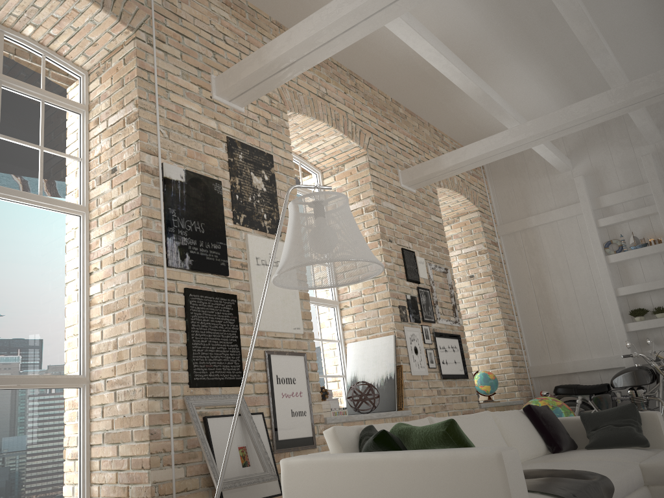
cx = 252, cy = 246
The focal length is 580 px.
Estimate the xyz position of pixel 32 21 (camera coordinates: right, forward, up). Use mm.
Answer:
(-1621, 4267, 1656)

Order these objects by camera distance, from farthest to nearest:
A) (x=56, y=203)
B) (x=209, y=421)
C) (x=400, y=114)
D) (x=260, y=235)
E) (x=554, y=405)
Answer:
(x=400, y=114) > (x=554, y=405) > (x=260, y=235) > (x=56, y=203) > (x=209, y=421)

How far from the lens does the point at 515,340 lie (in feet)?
28.1

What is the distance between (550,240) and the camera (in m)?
8.81

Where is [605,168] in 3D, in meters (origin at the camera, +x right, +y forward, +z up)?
(5.16, 8.45, 1.13)

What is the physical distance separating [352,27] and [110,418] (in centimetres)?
320

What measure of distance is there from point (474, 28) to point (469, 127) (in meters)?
2.46

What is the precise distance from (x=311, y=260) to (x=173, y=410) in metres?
1.99

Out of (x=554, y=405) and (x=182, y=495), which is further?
(x=554, y=405)

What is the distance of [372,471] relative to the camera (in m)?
2.43

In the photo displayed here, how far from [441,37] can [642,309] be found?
463 centimetres

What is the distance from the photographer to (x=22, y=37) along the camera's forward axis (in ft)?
14.4

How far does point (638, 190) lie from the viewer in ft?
26.5

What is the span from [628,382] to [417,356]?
3.32 m

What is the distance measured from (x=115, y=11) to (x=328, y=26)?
61.4 inches

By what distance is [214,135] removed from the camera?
4.72 metres

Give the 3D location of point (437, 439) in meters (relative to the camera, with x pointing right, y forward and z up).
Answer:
(0.76, 2.38, -0.80)

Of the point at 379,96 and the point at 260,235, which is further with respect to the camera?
the point at 379,96

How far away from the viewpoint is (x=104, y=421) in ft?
12.6

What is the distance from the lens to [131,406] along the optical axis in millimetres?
3670

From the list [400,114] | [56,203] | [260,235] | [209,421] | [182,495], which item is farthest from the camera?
[400,114]

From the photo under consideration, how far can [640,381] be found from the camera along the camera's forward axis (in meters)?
7.30

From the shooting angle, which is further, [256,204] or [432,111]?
[432,111]
